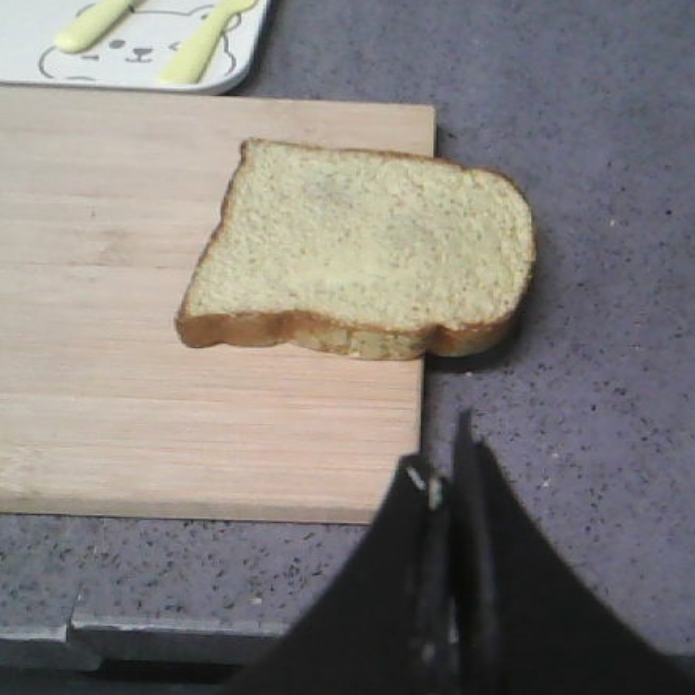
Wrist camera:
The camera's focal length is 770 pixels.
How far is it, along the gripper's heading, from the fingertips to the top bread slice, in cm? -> 22.3 cm.
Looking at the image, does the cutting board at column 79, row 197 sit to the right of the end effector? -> No.
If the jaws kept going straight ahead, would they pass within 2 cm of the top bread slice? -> No.
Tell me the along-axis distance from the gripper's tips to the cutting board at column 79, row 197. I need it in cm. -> 26.9 cm.
